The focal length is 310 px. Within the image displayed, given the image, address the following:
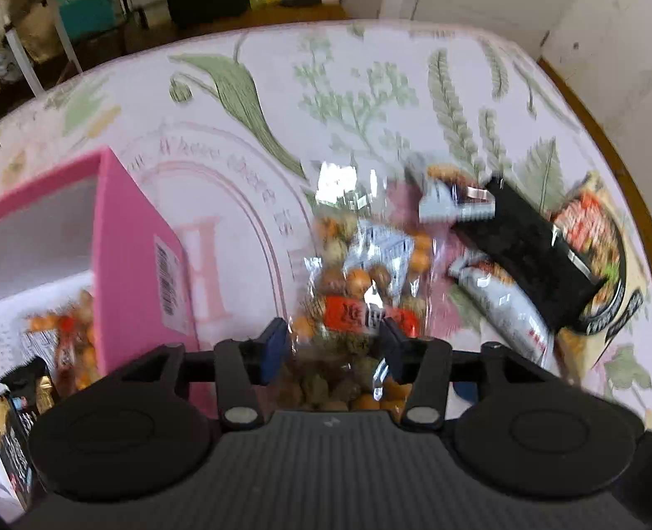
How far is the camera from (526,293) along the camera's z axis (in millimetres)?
186

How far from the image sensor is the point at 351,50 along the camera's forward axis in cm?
30.3

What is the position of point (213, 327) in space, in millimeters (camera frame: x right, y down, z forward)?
(-72, 40, 186)

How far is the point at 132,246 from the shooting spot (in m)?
0.117

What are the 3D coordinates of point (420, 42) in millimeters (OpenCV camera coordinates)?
(128, -299, 327)

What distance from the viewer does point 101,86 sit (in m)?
0.269

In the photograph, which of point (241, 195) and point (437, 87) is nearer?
point (241, 195)

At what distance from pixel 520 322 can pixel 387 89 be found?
0.822 feet

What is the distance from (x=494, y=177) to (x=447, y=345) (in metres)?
0.157

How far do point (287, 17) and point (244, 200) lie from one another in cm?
141.1

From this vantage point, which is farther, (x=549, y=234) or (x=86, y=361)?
(x=549, y=234)

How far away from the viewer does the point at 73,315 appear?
15.7 centimetres

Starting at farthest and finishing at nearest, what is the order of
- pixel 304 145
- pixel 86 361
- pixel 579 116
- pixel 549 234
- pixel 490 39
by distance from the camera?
pixel 579 116
pixel 490 39
pixel 304 145
pixel 549 234
pixel 86 361

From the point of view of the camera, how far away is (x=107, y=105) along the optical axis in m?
0.254

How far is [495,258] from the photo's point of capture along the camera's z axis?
0.199 m

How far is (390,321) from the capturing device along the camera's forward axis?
13.8 cm

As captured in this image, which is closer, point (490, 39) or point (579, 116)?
point (490, 39)

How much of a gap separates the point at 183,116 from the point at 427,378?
28.9 cm

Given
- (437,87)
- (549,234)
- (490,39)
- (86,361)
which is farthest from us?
(490,39)

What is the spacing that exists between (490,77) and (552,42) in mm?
1506

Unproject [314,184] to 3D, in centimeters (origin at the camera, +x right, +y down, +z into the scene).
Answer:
(-0.8, -6.0, 22.6)

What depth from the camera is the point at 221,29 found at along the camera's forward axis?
1.023 m

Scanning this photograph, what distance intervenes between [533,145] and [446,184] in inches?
8.21
